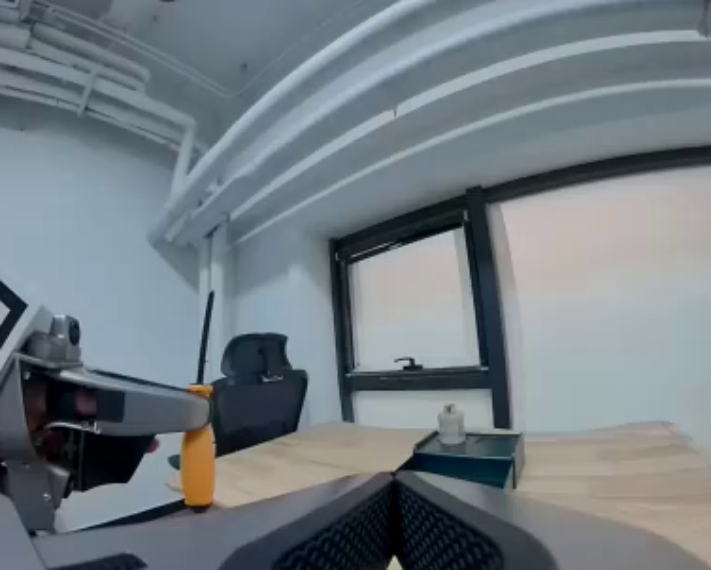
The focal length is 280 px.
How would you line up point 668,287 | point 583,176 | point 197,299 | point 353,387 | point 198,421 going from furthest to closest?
point 197,299, point 353,387, point 583,176, point 668,287, point 198,421

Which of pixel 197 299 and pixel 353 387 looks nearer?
pixel 353 387

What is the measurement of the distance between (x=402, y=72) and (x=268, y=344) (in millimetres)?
1122

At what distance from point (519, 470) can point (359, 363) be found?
117.0 centimetres

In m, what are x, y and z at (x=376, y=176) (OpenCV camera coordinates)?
(0.088, -0.510, 1.321)

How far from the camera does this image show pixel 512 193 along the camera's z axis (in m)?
1.16

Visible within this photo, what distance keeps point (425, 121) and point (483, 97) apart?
0.26 metres

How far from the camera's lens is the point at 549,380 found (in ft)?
3.18

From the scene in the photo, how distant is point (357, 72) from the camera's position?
138.6cm

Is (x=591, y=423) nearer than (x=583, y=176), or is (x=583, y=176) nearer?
(x=591, y=423)

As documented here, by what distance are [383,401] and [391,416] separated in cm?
9.0

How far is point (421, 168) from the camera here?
1171 mm

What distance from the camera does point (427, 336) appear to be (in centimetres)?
135.0

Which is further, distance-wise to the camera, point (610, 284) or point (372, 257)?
point (372, 257)

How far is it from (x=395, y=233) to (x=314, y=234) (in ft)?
1.54

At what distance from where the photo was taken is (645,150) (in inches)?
30.80

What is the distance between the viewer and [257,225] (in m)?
1.90

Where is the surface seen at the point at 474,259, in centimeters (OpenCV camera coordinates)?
(52.2, -12.3, 119.8)

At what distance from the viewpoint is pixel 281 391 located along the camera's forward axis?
115.6cm

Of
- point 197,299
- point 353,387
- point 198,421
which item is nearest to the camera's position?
point 198,421

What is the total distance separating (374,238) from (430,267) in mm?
362

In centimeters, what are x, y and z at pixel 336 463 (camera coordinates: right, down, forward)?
(-6.6, 49.3, 70.5)

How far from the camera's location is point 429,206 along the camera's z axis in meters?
1.39
